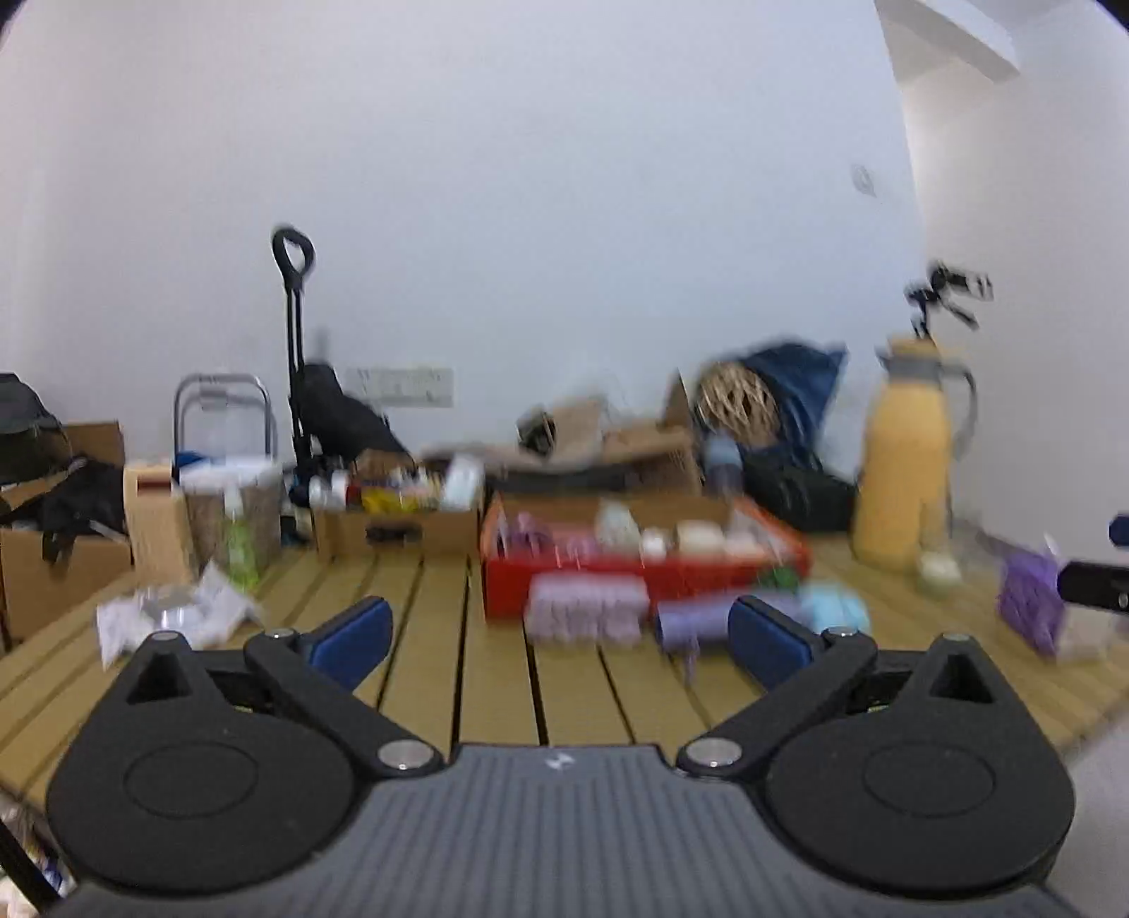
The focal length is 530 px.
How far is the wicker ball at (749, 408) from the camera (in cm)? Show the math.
True size: about 20.6 cm
Opposite edges: (697, 384), (779, 422)
Size in pixels = sqrt((779 - 697)^2 + (422 - 384)^2) = 90 px
Depth = focal length * true size / size in pixels = 530 * 20.6 / 90 = 121.3 cm
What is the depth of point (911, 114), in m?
1.96
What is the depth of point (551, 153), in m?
1.11
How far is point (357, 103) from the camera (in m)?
1.01
